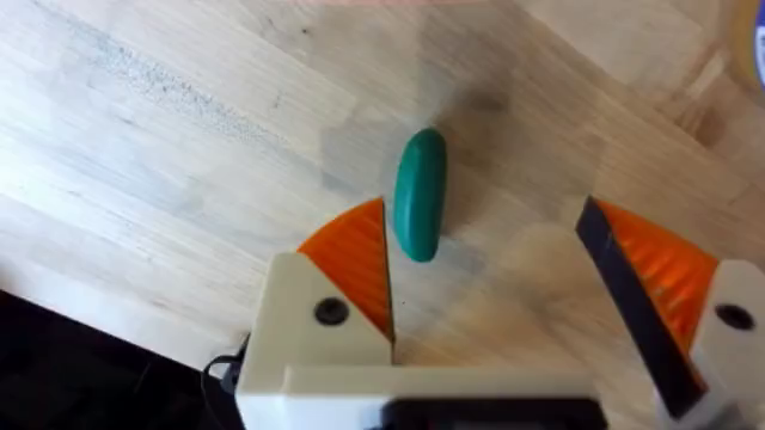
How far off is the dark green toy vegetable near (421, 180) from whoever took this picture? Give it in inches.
Roughly 10.1in from the viewpoint.
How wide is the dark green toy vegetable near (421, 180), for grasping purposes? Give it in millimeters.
Close to 30mm.
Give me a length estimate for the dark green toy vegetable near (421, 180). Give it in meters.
Around 0.082m, longest side.
